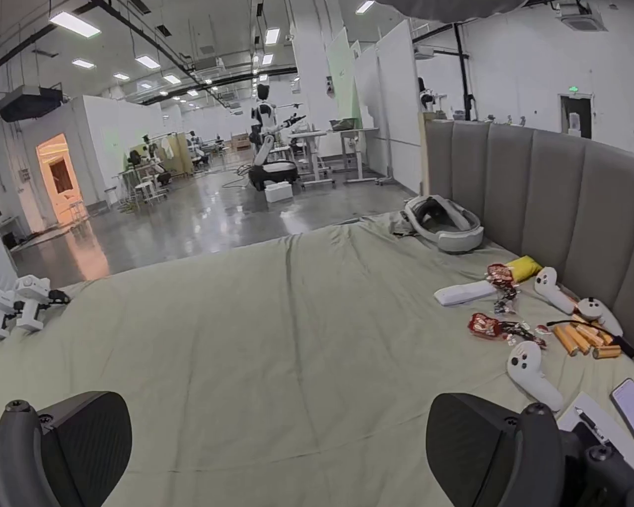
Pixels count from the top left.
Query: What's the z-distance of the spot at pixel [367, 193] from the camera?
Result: Roughly 329.0 centimeters
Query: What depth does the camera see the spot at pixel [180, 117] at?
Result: Roughly 600.7 centimeters
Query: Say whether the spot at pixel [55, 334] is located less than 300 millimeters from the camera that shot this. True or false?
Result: False
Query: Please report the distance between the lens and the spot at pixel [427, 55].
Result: Roughly 697.0 centimeters
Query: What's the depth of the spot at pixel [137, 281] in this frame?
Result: Roughly 83.6 centimeters
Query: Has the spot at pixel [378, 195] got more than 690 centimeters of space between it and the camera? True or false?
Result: False
